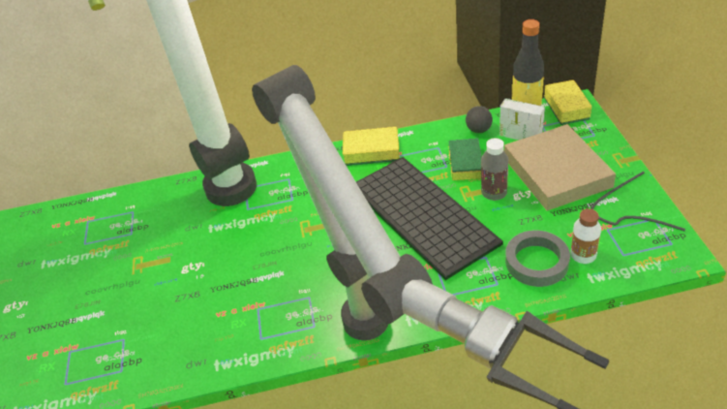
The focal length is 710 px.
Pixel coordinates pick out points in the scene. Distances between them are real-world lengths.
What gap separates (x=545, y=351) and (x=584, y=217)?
0.98 m

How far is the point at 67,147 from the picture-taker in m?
2.59

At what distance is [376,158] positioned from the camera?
4.716 feet

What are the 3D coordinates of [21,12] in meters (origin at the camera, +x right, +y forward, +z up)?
(-1.059, 2.224, 0.596)

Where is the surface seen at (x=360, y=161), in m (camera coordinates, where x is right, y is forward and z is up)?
(-0.005, 1.442, 0.088)

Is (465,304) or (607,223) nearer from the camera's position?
(465,304)

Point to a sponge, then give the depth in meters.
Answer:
(371, 146), 1.434 meters

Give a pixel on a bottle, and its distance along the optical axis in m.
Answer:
(529,67), 1.372 m

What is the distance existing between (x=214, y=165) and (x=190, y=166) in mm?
1468

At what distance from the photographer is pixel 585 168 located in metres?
1.32

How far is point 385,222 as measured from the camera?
1319mm

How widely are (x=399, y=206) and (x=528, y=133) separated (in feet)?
1.05

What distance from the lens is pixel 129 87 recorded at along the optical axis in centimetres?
246.9

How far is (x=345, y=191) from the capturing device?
0.87m

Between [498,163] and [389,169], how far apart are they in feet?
0.77

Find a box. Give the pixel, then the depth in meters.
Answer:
(520, 119), 1.412 meters

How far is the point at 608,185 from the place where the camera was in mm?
1312

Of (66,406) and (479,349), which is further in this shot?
(66,406)

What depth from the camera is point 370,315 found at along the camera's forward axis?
112.1 centimetres

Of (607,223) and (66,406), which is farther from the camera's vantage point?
(607,223)
